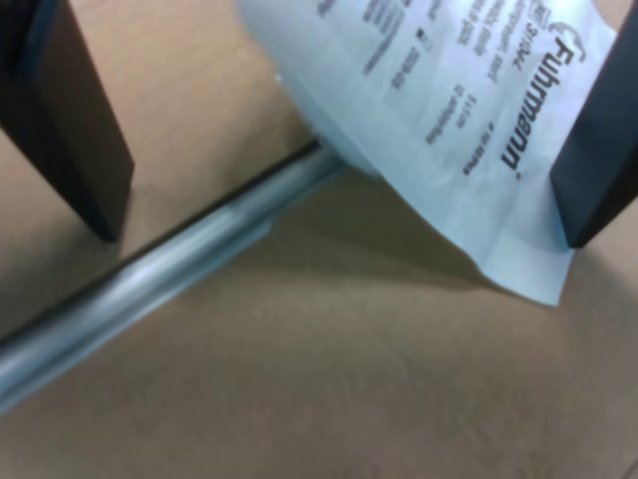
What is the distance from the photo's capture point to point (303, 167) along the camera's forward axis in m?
0.13

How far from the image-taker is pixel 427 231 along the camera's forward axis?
4.66 inches

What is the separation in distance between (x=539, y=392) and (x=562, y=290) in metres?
0.02

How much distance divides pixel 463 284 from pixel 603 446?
0.03 m

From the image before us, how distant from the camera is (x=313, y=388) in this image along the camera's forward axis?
10.1cm

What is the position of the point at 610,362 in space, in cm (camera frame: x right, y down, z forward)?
(4.8, 2.1, 10.3)

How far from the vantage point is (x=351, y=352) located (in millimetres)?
104

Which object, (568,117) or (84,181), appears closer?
(84,181)

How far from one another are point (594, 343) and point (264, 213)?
0.210 ft

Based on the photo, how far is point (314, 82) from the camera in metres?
0.10

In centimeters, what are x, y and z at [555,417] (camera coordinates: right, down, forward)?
(3.7, 2.8, 9.8)

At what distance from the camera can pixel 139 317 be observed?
109 millimetres

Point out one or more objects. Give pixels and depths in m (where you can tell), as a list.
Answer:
- cotton packet (453, 110)
- smooth grey metal rail (149, 289): 0.112 m
- tabletop (328, 378): 0.102 m

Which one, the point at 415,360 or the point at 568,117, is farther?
the point at 568,117

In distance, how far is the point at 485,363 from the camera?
0.338ft

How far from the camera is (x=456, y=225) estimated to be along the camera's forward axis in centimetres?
11.2
